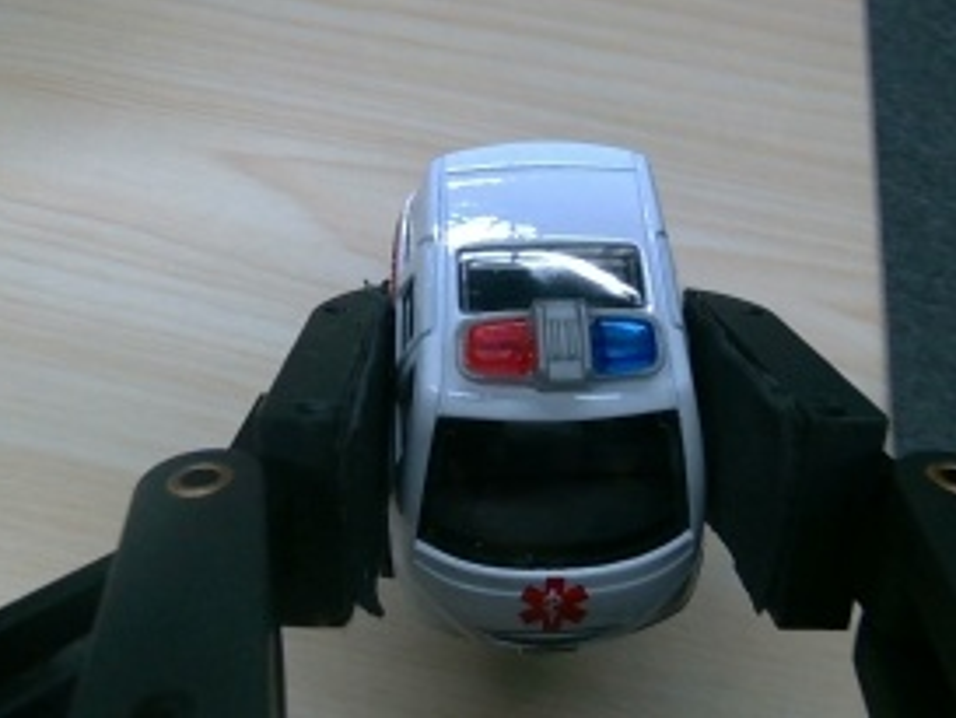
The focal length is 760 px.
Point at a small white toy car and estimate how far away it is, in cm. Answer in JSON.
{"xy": [548, 516], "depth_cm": 8.0}
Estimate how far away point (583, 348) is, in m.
0.078
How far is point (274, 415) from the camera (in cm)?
7.0
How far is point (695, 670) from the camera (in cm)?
12.7
